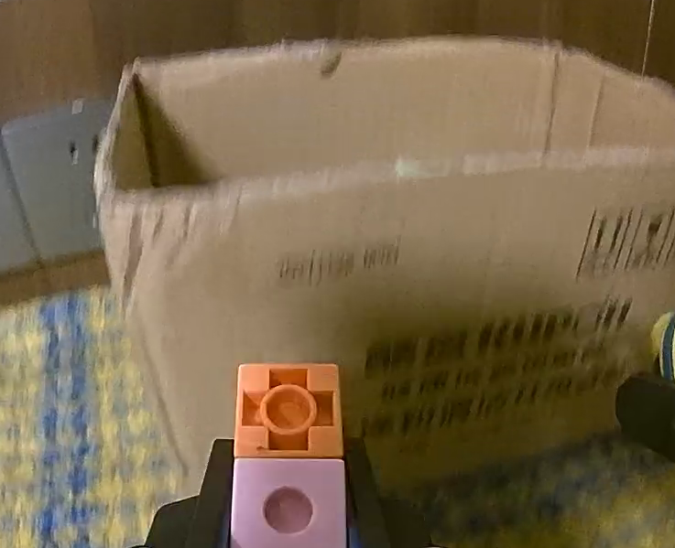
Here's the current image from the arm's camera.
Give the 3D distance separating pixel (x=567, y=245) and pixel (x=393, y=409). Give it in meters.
It's about 0.079 m.
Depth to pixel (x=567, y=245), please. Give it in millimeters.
About 162 mm.
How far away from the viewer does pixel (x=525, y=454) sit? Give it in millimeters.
Close to 232 mm.
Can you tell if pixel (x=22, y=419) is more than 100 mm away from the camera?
Yes
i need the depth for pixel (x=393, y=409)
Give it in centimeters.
Roughly 18.6 cm from the viewpoint.
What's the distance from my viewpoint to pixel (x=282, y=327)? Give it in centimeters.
15.4 cm.
